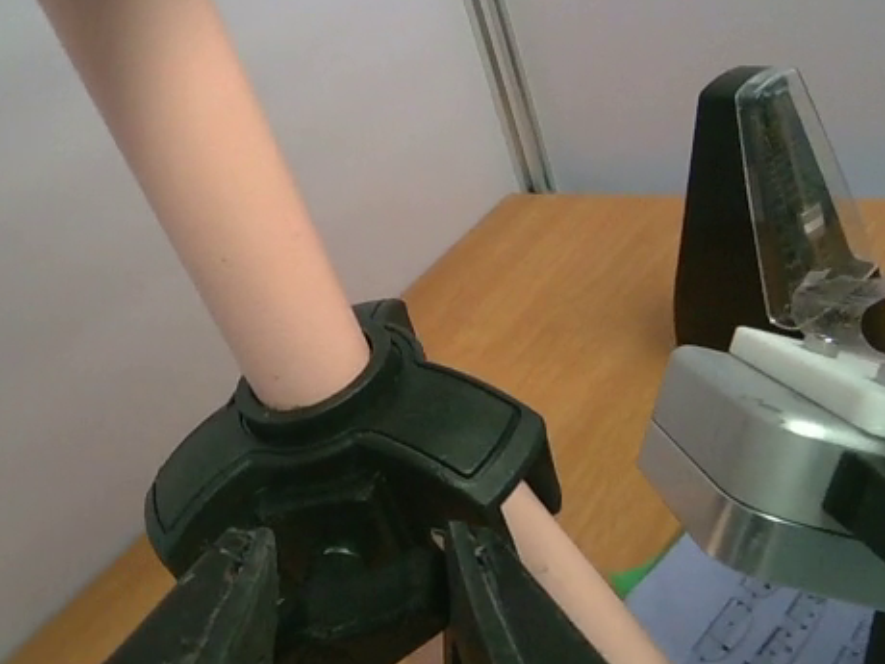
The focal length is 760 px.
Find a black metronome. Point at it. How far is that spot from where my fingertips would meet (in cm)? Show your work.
Where the fingertips would meet: at (360, 567), depth ≈ 9.5 cm
Black metronome: at (770, 220), depth ≈ 41.5 cm
Forward = object depth - fingertip depth = 41.5 - 9.5 = 32.0 cm
Right of the fingertips ≈ 23.0 cm
Down from the fingertips ≈ -7.8 cm
Distance = sqrt(forward^2 + right^2 + down^2) = sqrt(32.0^2 + 23.0^2 + (-7.8)^2) = 40.2 cm
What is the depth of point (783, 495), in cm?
9.5
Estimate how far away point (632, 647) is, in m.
0.108
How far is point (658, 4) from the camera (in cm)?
67.7
